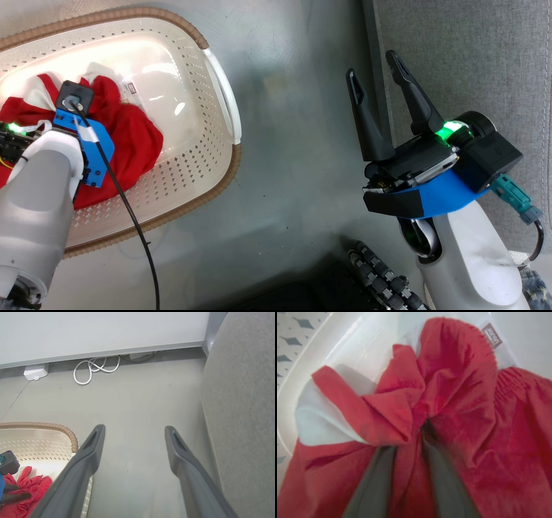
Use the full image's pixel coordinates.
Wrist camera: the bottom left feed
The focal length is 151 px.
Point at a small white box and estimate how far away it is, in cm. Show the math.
Pixel: (35, 371)
Endpoints: (23, 373), (48, 371)
Apparent size = √((48 - 23)² + (373 - 371)²) = 25 px
Actual size ≈ 10.3 cm
Depth = focal length × actual size / apparent size = 151 × 10.3 / 25 = 62.2 cm
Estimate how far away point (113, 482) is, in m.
0.37
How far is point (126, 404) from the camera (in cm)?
50.8
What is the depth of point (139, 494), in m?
0.34
